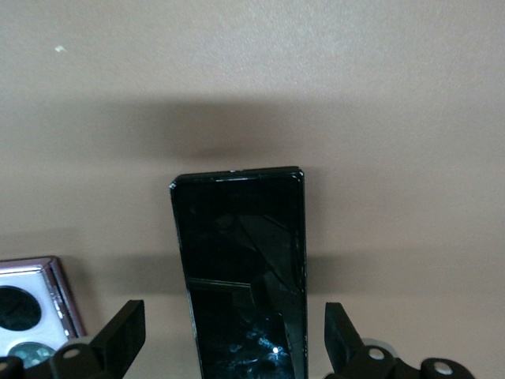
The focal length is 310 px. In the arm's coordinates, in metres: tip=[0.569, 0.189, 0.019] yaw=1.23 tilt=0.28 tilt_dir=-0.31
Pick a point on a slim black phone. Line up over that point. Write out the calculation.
Slim black phone: pixel (241, 260)
Going straight down, the gripper lands at: (236, 294)
Offset right in the picture ≈ 0.003 m
Offset up in the picture ≈ 0.021 m
Picture right, in the arm's axes = (cos(yaw), sin(yaw)) = (cos(1.23), sin(1.23)) = (0.334, 0.942)
Picture up, in the arm's axes = (-sin(yaw), cos(yaw)) = (-0.942, 0.334)
Move = offset right × picture right + offset up × picture up = 0.003 × (0.334, 0.942) + 0.021 × (-0.942, 0.334) = (-0.019, 0.010) m
Target = tip + move = (0.569, 0.189) + (-0.019, 0.010) = (0.550, 0.199) m
Length of the move = √((-0.019)² + 0.010²) = 0.021 m
Lined up to begin with (within 0.02 m)? 0.021 ≥ 0.02, so no
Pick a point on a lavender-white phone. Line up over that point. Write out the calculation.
Lavender-white phone: pixel (31, 304)
Going straight down, the gripper lands at: (236, 294)
Offset right in the picture ≈ -0.119 m
Offset up in the picture ≈ -0.004 m
Picture right, in the arm's axes = (cos(yaw), sin(yaw)) = (cos(1.23), sin(1.23)) = (0.334, 0.942)
Picture up, in the arm's axes = (-sin(yaw), cos(yaw)) = (-0.942, 0.334)
Move = offset right × picture right + offset up × picture up = -0.119 × (0.334, 0.942) + (-0.004) × (-0.942, 0.334) = (-0.036, -0.113) m
Target = tip + move = (0.569, 0.189) + (-0.036, -0.113) = (0.533, 0.076) m
Length of the move = √((-0.036)² + (-0.113)²) = 0.119 m
Lined up to begin with (within 0.02 m)? 0.119 ≥ 0.02, so no
